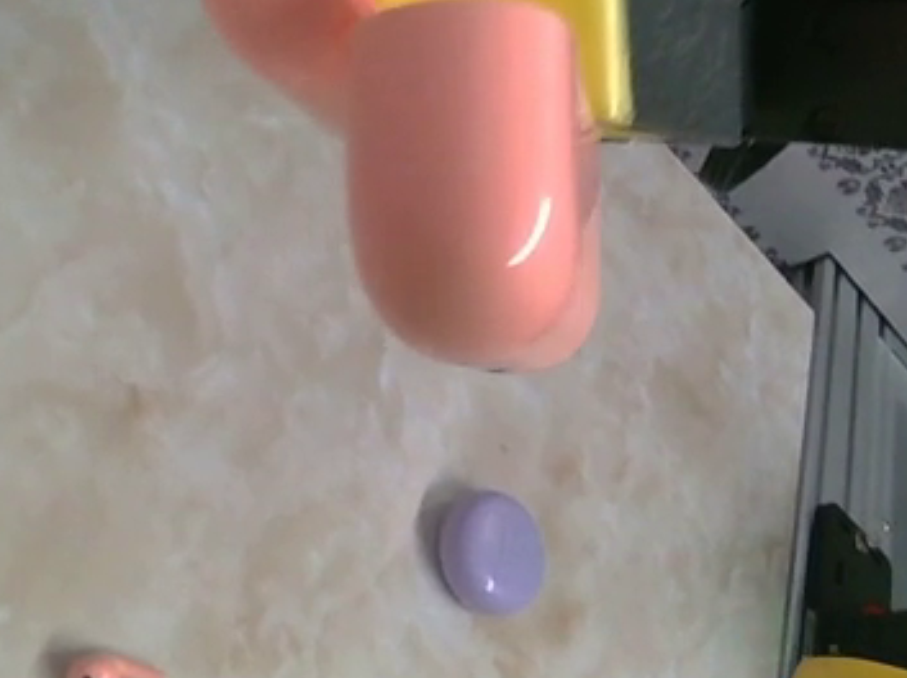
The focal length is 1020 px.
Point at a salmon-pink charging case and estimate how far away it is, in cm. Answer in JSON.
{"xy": [453, 96], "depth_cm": 8.5}
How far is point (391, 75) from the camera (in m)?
0.086
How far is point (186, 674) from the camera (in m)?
0.321
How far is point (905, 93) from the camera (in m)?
0.158
